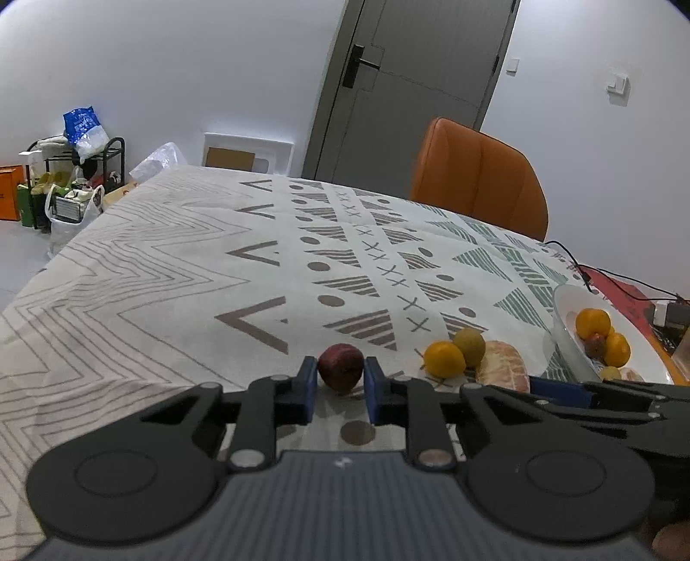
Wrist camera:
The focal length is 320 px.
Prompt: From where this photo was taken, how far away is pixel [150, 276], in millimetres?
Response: Somewhere near 194 millimetres.

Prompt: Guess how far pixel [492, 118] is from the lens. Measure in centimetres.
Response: Roughly 143 centimetres.

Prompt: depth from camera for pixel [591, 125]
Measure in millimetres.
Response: About 818 millimetres from the camera.

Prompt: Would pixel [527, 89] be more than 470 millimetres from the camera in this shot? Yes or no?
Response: Yes.

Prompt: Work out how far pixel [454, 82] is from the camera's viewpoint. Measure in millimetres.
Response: 1371 millimetres, roughly.

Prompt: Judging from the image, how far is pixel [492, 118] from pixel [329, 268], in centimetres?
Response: Close to 169 centimetres.

